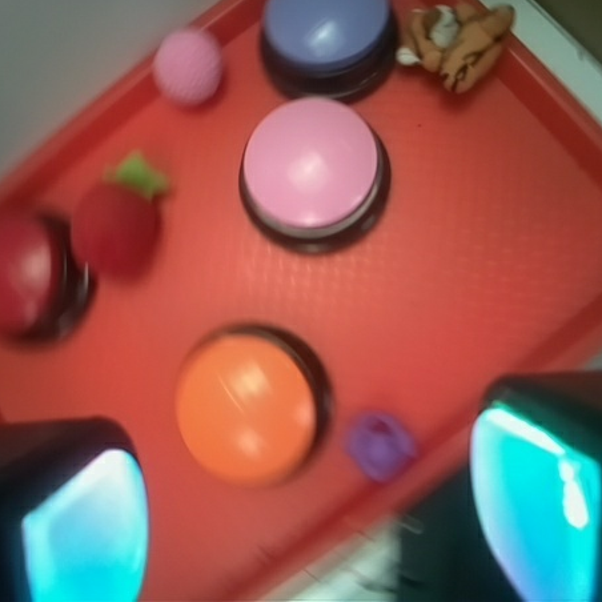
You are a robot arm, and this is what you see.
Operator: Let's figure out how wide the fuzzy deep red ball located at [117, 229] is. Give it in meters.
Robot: It's about 0.047 meters across.
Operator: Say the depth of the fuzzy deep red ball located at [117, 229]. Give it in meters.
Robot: About 0.240 meters.
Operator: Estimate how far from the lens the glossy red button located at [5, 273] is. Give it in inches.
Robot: Estimated at 9.8 inches.
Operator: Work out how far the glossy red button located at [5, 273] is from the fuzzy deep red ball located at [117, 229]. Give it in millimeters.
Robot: Approximately 76 millimeters.
